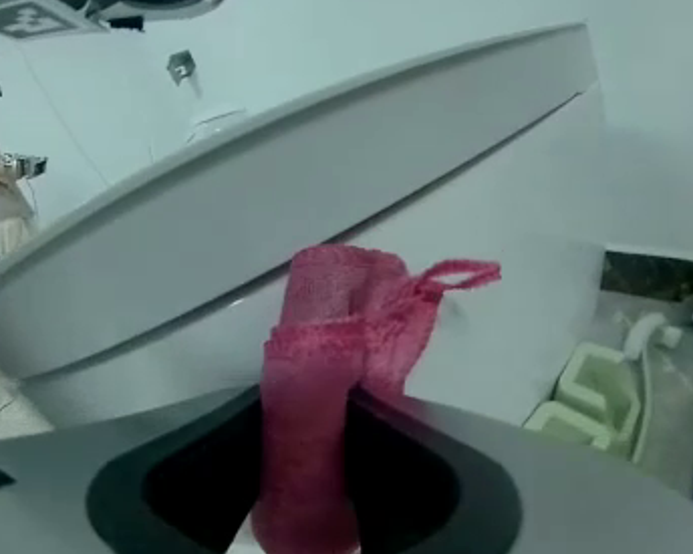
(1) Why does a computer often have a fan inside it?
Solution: The fan moves air through the computer to keep its parts from overheating.
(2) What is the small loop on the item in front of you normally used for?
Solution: It is normally used for hanging the item on a hook.
(3) In terms of distance from the camera, does pixel (69, 146) exceed the pink cloth near (333, 349)?
Solution: Yes.
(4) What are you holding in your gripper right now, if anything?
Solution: You are holding a folded pinkish-red cloth with a small loop on it.
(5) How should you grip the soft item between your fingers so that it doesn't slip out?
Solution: Firmly, with plenty of fabric pinched
(6) is pixel (569, 407) behind pixel (285, 500) depth-wise
Solution: Yes.
